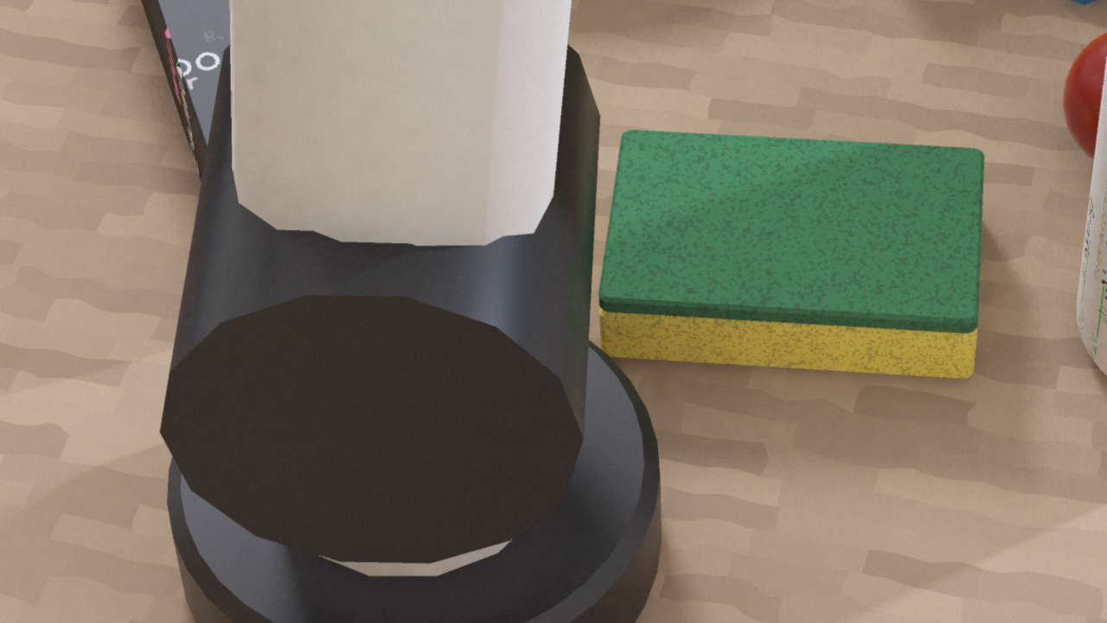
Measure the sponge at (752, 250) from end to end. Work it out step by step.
Real size ≈ 10.3 cm
Opposite edges: (605, 243), (980, 263)
Size in pixels = √((980 − 605)² + (263 − 243)²) = 376 px
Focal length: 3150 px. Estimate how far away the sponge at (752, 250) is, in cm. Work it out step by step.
Distance = focal length × real size / size in pixels = 3150 × 10.3 / 376 = 86.3 cm
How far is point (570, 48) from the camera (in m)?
0.77
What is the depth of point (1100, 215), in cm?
82.7
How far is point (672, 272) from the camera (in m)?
0.86
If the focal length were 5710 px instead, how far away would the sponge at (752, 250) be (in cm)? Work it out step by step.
Distance = focal length × real size / size in pixels = 5710 × 10.3 / 376 = 156.4 cm
